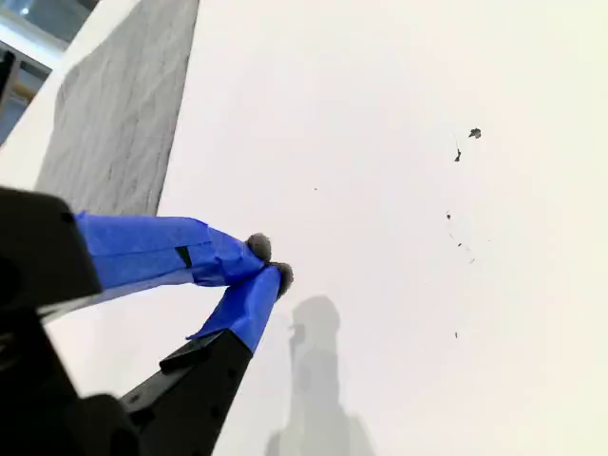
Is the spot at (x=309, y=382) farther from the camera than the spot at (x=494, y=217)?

Yes

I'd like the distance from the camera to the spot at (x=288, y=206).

7.3 inches

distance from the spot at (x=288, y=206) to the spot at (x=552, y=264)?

4.1 inches

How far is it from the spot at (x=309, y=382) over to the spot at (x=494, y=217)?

3.3 inches

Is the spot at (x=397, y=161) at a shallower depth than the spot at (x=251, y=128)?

Yes

